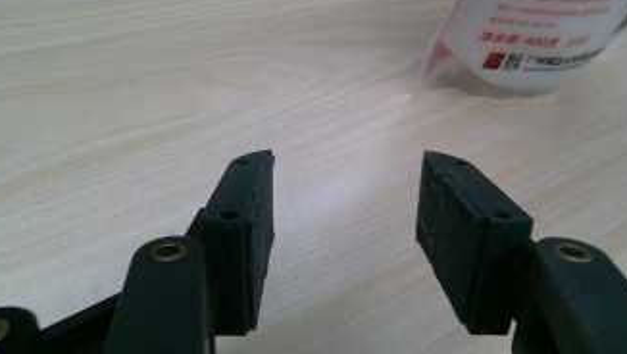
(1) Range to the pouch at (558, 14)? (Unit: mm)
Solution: 169 millimetres.
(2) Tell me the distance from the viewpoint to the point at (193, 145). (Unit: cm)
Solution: 16.9 centimetres.
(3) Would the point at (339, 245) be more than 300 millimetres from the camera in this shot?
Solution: No.
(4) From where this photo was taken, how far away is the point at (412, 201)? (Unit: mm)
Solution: 169 millimetres.
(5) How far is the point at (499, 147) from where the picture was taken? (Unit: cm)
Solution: 19.4 centimetres.
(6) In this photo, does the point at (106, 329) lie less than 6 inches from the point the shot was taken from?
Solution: Yes.
